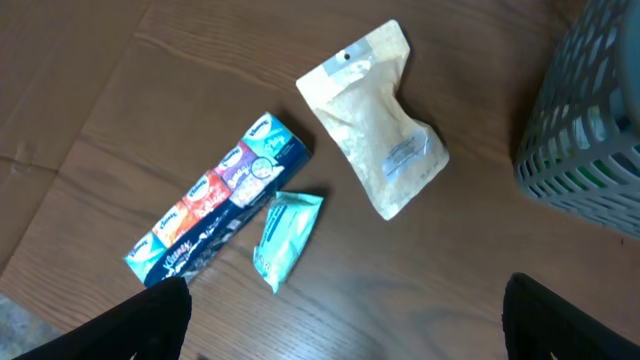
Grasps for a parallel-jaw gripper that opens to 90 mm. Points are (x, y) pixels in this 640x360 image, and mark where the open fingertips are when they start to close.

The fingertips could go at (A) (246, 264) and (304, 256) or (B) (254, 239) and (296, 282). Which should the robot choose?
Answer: B

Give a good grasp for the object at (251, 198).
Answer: [[260, 227], [295, 277]]

